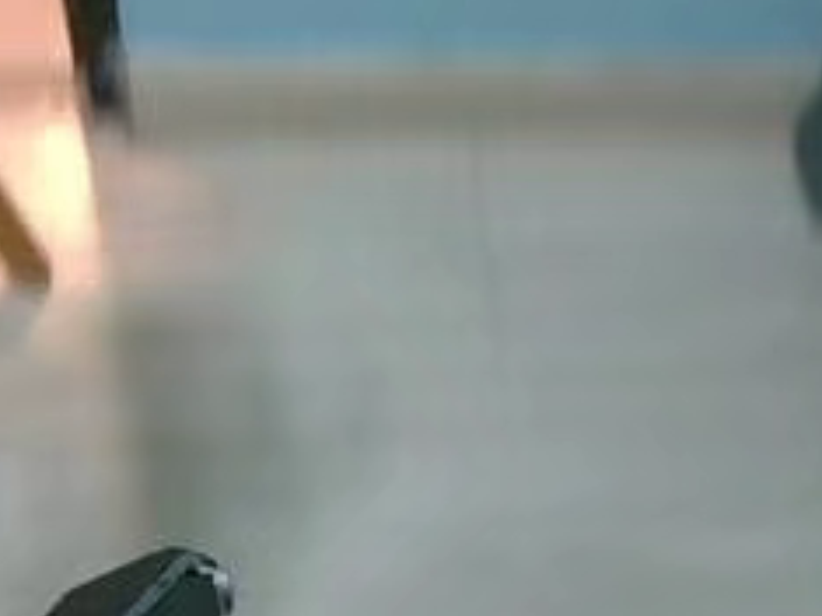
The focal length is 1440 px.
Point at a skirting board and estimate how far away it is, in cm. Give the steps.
Position in the image: (180, 96)
Edges: (134, 96), (809, 96)
Size in the image = 809 - 134 = 675 px
True size ≈ 45.5 cm
Depth = focal length * true size / size in the image = 1440 * 45.5 / 675 = 97.1 cm
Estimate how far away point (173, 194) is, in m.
0.95
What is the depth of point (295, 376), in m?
0.90
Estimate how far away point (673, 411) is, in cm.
93.4
